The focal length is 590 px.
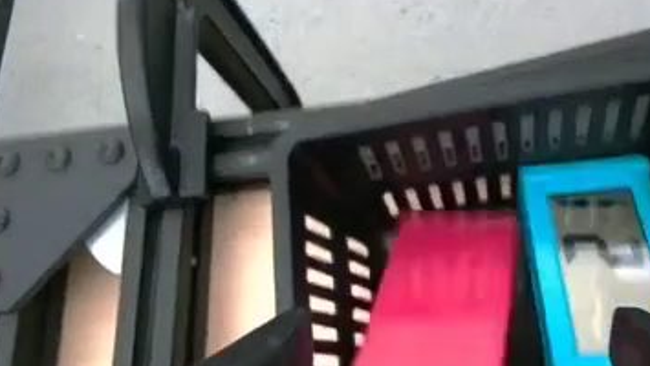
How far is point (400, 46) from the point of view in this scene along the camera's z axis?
117.4cm

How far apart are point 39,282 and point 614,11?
3.695 ft

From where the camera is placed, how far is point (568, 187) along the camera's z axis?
0.469 feet

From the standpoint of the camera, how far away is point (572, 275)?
0.446 feet

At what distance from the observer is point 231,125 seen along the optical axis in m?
0.191

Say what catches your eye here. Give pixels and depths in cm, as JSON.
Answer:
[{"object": "red block", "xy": [436, 354], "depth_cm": 13.0}, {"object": "light blue block", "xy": [592, 262], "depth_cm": 13.6}]

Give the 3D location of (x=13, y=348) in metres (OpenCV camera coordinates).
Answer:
(-0.093, 0.051, 0.189)

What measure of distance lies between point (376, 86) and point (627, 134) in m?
1.038

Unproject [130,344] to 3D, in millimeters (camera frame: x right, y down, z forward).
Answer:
(-55, 47, 176)

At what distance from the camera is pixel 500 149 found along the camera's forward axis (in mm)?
146

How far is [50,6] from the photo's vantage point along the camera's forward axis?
149.3 cm

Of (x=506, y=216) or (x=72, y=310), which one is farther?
(x=72, y=310)

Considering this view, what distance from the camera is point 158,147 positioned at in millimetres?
179

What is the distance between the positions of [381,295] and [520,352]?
0.042 metres

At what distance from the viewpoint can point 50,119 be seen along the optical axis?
1.375 m

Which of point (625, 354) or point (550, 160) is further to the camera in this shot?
point (550, 160)

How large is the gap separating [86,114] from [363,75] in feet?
1.994

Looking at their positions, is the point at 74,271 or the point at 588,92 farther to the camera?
the point at 74,271
